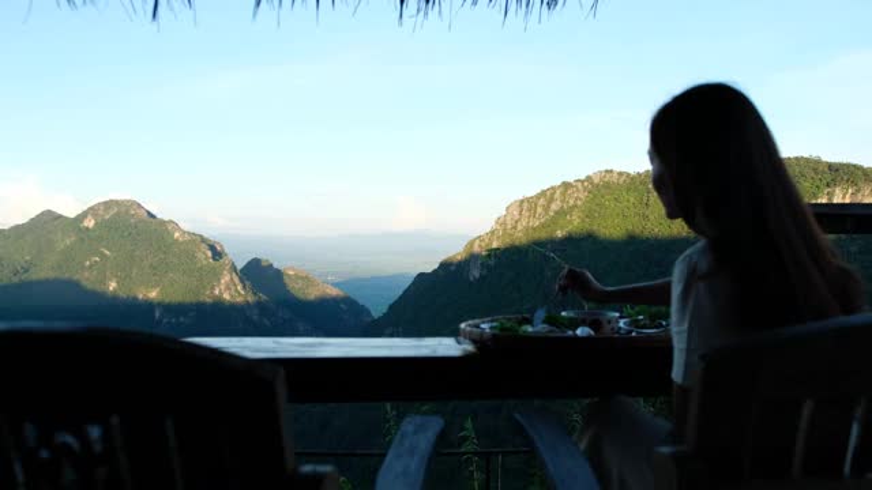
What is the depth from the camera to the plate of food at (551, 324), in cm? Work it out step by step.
Opposite edges: (459, 327), (667, 326)
Actual size across the view ≈ 39.6 cm
Size in the image = √((667 − 459)² + (327 − 326)²) = 208 px
Focal length ≈ 770 px
Distance from the camera = focal length × actual size / size in the image = 770 × 39.6 / 208 = 146.6 cm
